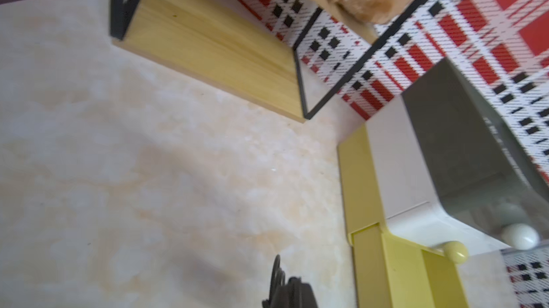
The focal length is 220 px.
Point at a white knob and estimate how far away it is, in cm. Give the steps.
Position in the image: (519, 235)
Endpoints: (514, 247), (526, 224)
Size in pixels = √((526 − 514)² + (247 − 224)²) = 26 px
Real size ≈ 2.8 cm
Depth = focal length × real size / size in pixels = 220 × 2.8 / 26 = 23.7 cm
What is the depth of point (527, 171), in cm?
33.9
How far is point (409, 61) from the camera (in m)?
0.506
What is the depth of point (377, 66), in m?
0.532
